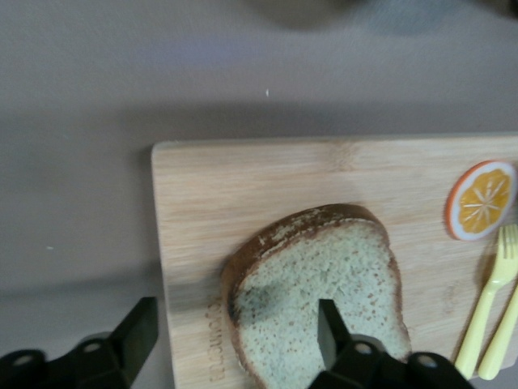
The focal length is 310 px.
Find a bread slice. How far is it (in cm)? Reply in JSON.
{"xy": [328, 251], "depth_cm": 17.1}
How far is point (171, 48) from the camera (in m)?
0.143
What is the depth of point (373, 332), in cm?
20.6
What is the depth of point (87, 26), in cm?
13.1
